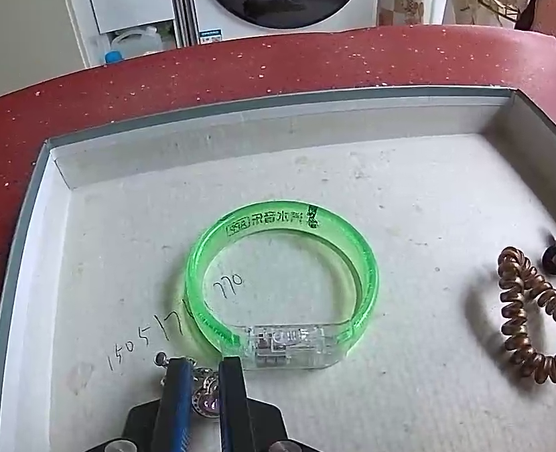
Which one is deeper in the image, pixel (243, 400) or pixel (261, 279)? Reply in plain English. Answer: It's pixel (261, 279).
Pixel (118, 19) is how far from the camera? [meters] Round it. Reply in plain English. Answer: Roughly 1.05m from the viewpoint.
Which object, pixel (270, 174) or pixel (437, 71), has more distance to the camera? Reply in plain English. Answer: It would be pixel (437, 71).
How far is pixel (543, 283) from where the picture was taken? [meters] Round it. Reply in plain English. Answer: Depth: 0.16m.
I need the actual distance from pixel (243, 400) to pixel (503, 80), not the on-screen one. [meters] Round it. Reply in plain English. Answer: About 0.36m, straight-line.
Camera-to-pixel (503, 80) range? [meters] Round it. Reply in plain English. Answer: Close to 0.32m.
